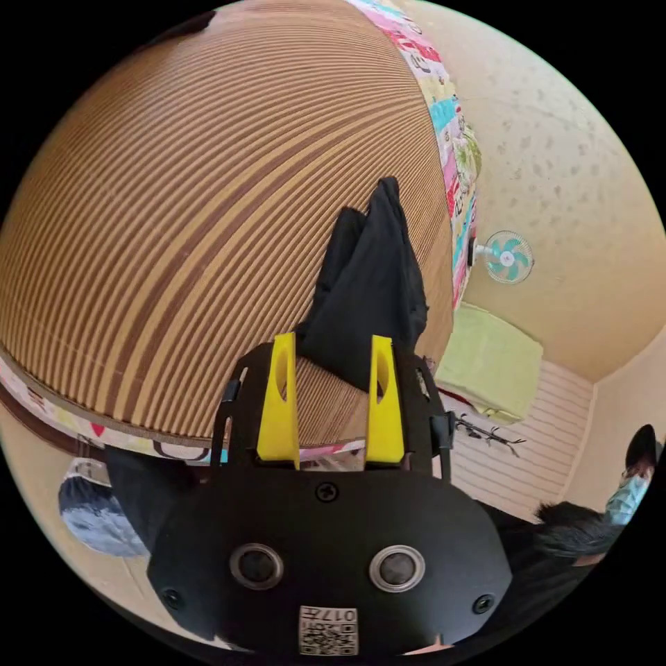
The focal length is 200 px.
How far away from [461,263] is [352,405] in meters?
1.13

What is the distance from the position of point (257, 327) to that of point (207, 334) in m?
0.05

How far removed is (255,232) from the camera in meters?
0.15

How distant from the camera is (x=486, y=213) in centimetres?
101.7

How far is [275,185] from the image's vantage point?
0.14 metres

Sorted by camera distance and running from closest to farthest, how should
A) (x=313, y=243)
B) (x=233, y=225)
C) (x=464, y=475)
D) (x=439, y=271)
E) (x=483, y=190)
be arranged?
(x=233, y=225) < (x=313, y=243) < (x=439, y=271) < (x=483, y=190) < (x=464, y=475)

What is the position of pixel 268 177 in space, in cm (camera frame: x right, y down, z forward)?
(-6.0, -14.4, 13.2)

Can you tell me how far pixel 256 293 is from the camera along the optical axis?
169mm

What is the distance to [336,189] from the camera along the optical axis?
0.19m

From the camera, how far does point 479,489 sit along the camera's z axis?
1479 millimetres

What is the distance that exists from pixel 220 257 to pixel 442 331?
1116 mm

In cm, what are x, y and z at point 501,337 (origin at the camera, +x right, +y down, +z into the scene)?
(188.7, -2.9, 177.0)

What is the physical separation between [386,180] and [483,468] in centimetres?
269.2

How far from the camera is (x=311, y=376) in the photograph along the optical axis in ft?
0.87

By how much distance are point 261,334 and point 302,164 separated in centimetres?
18.0

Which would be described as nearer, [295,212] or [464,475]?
[295,212]

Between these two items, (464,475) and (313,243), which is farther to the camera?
(464,475)

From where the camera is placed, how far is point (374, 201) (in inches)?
9.36

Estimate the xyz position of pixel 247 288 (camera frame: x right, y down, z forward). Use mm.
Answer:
(-80, -46, 161)

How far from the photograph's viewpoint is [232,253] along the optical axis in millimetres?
139

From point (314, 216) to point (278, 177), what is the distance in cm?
6.0

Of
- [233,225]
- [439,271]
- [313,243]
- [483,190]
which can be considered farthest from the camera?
[483,190]

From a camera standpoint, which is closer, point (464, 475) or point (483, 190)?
point (483, 190)
